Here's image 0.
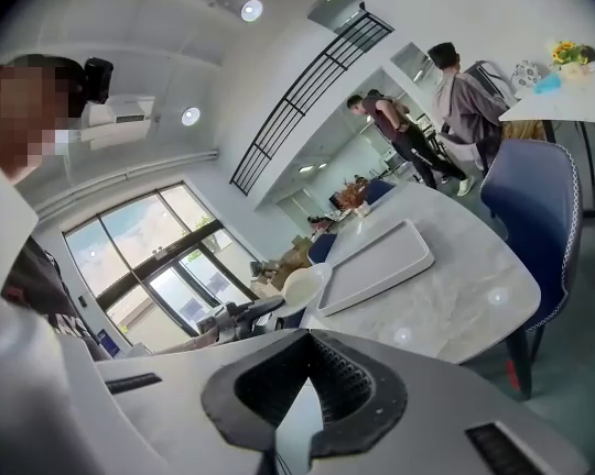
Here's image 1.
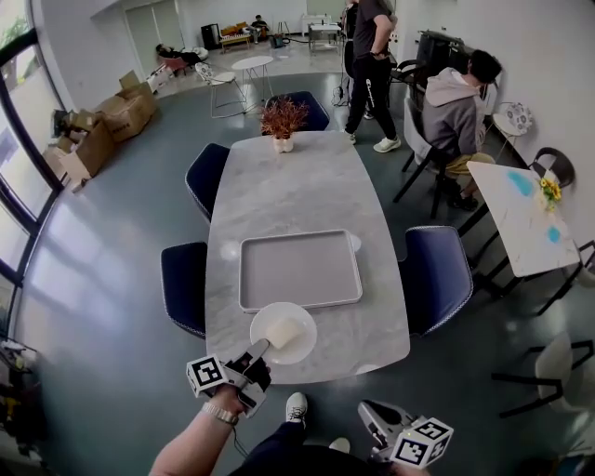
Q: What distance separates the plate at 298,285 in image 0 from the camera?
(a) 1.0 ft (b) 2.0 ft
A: (a) 1.0 ft
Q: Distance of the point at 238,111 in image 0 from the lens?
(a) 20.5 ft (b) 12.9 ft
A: (b) 12.9 ft
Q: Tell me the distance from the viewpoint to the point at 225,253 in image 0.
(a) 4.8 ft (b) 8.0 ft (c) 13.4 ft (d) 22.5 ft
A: (c) 13.4 ft
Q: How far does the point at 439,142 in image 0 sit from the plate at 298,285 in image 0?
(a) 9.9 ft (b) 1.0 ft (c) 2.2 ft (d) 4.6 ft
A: (a) 9.9 ft
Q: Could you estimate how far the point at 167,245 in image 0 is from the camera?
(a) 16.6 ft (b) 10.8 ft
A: (b) 10.8 ft
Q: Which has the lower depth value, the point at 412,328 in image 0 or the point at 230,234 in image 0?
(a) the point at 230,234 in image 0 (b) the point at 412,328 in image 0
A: (b) the point at 412,328 in image 0
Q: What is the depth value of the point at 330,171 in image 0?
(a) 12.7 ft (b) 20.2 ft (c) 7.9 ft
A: (b) 20.2 ft
